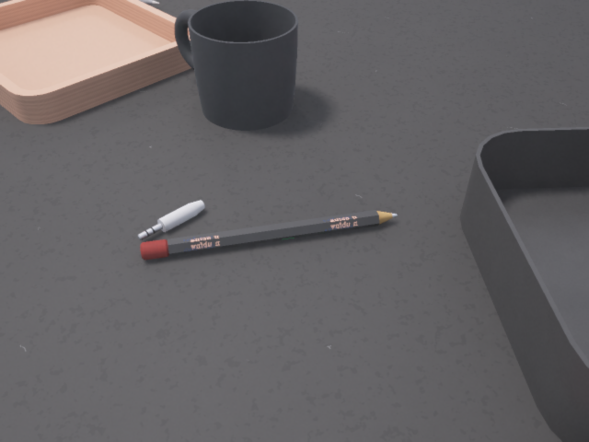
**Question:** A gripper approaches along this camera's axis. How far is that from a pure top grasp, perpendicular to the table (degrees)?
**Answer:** 49

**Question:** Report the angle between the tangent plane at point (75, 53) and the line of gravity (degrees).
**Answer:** 90

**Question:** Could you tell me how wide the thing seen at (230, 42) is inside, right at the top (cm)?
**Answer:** 6.7

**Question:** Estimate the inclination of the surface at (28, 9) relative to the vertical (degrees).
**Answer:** 0

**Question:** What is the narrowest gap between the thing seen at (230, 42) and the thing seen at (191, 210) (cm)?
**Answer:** 8.2

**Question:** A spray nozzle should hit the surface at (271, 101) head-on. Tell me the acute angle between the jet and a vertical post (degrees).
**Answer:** 86

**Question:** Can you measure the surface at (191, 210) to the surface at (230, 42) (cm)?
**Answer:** 10.6

